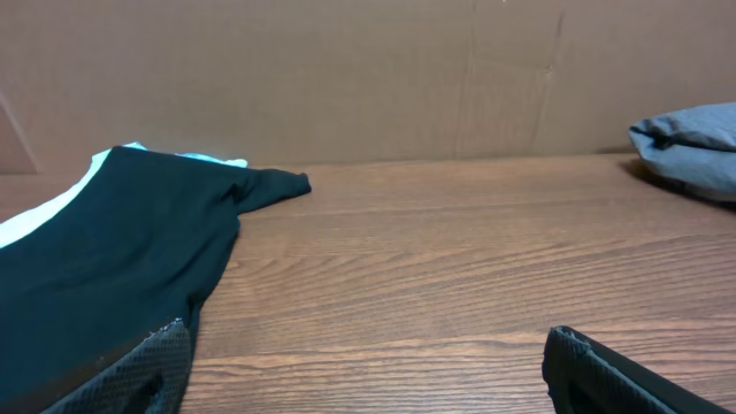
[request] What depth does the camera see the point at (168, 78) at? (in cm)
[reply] 52.9 cm
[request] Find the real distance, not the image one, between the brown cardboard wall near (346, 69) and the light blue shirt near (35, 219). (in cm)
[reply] 43.0 cm
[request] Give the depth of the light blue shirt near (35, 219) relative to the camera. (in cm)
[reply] 42.0 cm
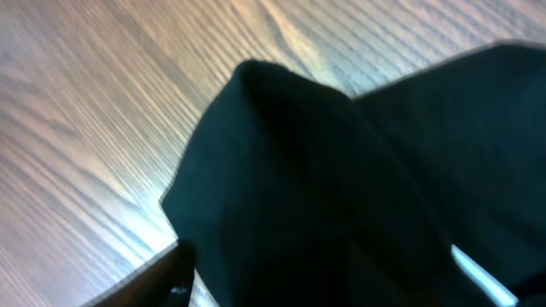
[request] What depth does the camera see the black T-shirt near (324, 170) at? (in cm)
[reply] 16.6 cm
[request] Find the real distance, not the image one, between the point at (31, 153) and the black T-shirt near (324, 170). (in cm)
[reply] 22.7 cm
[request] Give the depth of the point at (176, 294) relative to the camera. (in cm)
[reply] 8.1 cm
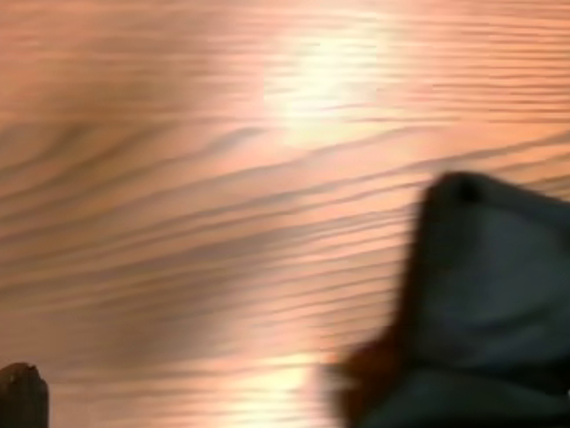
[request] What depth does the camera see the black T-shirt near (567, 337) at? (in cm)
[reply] 30.9 cm
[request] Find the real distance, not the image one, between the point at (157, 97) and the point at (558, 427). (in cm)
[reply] 26.6 cm
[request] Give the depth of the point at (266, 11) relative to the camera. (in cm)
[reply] 27.3 cm
